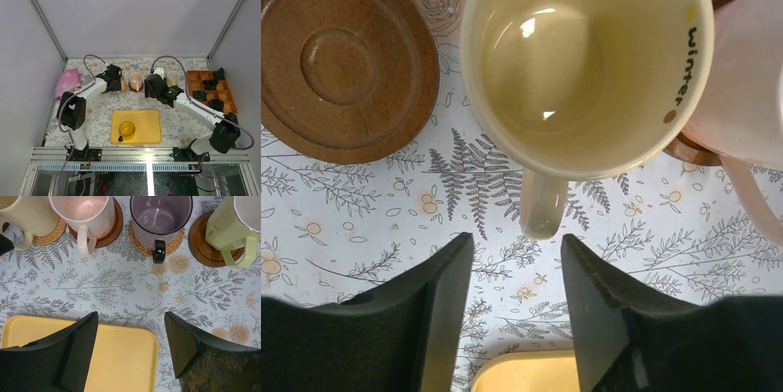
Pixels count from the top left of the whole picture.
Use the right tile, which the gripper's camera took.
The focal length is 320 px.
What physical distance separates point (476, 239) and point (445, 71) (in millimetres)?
109

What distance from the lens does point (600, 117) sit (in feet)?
0.572

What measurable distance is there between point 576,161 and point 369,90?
137 millimetres

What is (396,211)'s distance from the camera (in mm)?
210

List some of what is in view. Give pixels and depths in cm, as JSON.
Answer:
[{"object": "dark coaster", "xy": [342, 74], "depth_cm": 17.9}, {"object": "cream cup", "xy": [587, 82], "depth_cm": 18.8}]

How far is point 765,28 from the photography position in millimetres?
118

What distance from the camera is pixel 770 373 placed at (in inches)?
1.19

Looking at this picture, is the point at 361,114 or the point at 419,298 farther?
the point at 361,114

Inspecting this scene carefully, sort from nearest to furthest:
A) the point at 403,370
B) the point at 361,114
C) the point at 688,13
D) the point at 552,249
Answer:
the point at 403,370 < the point at 688,13 < the point at 361,114 < the point at 552,249

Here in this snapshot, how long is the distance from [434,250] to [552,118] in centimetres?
12.0

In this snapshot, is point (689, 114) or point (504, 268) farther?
point (504, 268)

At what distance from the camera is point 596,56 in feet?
0.596

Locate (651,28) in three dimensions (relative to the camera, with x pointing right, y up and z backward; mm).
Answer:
(47, 64, -116)

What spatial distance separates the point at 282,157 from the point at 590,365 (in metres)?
0.211

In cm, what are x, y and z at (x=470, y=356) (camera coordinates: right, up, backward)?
(-4.2, -12.3, -24.9)

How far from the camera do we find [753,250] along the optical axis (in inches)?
9.63

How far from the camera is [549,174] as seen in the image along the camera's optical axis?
0.357ft

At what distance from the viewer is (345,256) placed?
21.6cm
